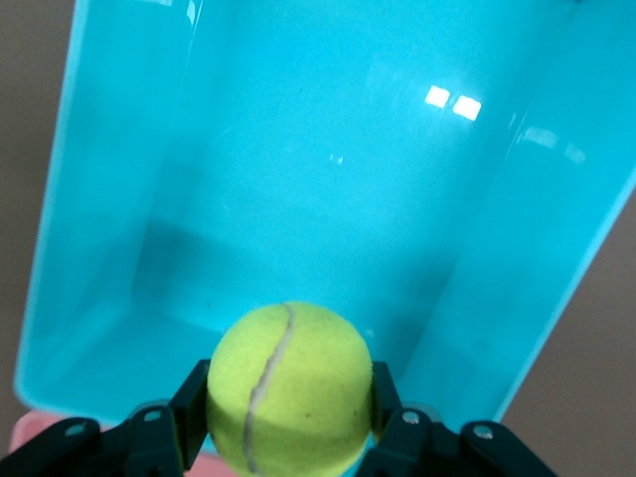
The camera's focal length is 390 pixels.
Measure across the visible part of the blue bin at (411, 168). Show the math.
Real size ≈ 26.2 cm
Opposite edges: (42, 215), (616, 215)
Apparent size = 616 − 42 = 574 px
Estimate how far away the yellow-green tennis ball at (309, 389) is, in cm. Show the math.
Real size ≈ 5.7 cm
Opposite edges: (208, 389), (370, 389)
Apparent size = 370 − 208 = 162 px
Depth = focal length × real size ÷ apparent size = 390 × 5.7 ÷ 162 = 13.7 cm
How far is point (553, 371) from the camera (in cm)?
33.2
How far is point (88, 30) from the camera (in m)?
0.156
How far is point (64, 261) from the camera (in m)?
0.195
